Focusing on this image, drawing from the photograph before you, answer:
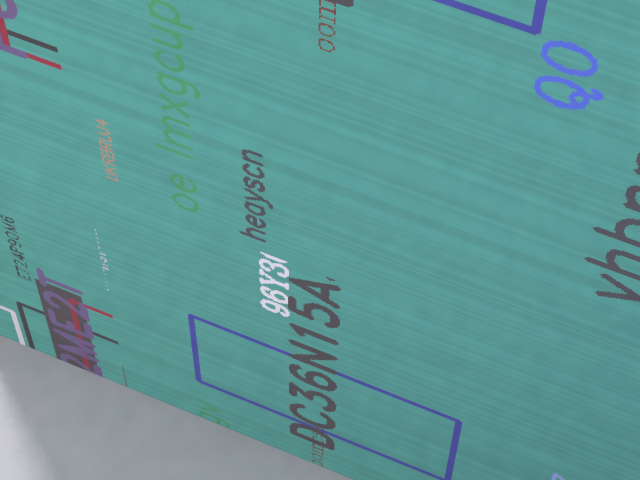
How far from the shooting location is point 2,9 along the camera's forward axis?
33.1 centimetres

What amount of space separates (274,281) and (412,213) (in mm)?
60

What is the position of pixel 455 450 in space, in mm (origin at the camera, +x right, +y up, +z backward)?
(35, -55, -411)

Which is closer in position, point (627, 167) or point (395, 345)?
point (627, 167)

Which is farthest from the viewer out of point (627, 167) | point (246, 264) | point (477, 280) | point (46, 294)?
point (46, 294)

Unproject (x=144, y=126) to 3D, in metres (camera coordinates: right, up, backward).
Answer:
(-0.038, 0.025, -0.345)

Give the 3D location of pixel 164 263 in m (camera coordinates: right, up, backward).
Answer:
(-0.039, -0.006, -0.394)

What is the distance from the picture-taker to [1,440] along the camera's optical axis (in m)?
0.46

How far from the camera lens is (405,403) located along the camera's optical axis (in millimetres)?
401

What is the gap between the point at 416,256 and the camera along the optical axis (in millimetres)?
341

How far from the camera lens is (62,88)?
34.7 cm

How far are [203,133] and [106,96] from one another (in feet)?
0.08

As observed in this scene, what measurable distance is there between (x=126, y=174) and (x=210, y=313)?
0.06 meters

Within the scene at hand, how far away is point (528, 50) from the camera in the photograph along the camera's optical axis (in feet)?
0.89

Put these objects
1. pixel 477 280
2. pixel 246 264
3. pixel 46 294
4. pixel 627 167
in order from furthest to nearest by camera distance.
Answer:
pixel 46 294 > pixel 246 264 > pixel 477 280 > pixel 627 167

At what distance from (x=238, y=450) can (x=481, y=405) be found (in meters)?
0.10

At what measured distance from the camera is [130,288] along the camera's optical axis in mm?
414

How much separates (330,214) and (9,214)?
0.11m

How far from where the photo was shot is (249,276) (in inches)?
14.99

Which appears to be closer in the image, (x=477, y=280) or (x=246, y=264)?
(x=477, y=280)

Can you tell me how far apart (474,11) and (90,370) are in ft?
0.77

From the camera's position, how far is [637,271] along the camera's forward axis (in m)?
0.31

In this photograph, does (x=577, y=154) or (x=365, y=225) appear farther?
(x=365, y=225)
